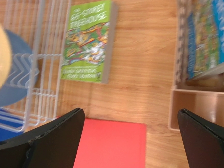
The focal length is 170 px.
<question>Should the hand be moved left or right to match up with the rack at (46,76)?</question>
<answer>It's left for the rack at (46,76).</answer>
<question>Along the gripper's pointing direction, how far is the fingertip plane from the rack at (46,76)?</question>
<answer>Looks like 10.1 inches.</answer>
